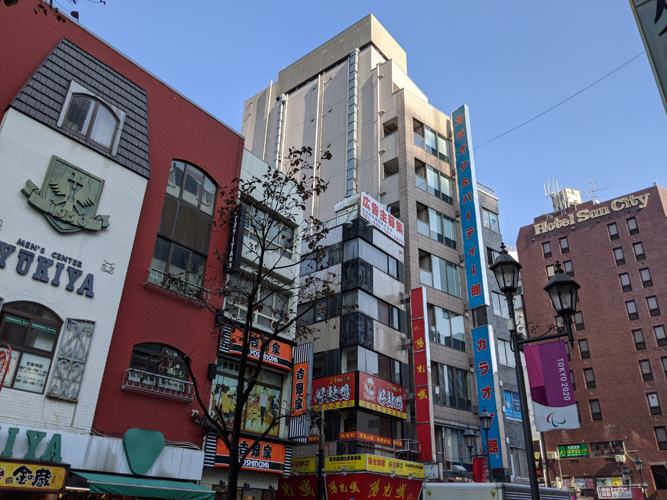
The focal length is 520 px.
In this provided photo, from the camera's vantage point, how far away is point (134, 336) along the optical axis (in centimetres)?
1886

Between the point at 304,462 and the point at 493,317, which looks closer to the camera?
the point at 304,462

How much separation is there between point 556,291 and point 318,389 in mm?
21183

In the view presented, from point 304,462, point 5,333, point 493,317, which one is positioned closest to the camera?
point 5,333

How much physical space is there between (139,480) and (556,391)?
13.3 m

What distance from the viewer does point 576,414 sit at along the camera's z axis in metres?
11.1

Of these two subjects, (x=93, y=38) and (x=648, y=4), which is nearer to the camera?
(x=648, y=4)

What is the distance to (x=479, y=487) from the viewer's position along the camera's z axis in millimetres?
20969

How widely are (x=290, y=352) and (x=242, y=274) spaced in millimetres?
9091

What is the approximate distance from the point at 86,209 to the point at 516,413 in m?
30.4

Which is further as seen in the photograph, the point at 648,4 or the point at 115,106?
the point at 115,106

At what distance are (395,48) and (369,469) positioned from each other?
140ft

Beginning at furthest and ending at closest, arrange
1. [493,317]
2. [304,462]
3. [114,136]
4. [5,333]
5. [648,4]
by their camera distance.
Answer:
1. [493,317]
2. [304,462]
3. [114,136]
4. [5,333]
5. [648,4]

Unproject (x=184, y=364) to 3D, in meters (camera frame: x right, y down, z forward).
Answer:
(-5.83, 4.50, 20.25)

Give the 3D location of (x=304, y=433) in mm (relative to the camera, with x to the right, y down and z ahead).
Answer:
(-1350, 8552, 24125)

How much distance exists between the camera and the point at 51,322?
16.6 meters

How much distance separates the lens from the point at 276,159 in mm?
52812

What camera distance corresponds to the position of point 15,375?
15.4 meters

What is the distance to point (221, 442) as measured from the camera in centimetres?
2097

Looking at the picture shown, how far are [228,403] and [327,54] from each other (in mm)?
40903

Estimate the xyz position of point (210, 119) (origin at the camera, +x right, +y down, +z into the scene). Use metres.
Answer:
(-5.88, -6.25, 24.66)

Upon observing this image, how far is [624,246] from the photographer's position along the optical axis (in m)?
65.2

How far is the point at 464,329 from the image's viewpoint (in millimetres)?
37438
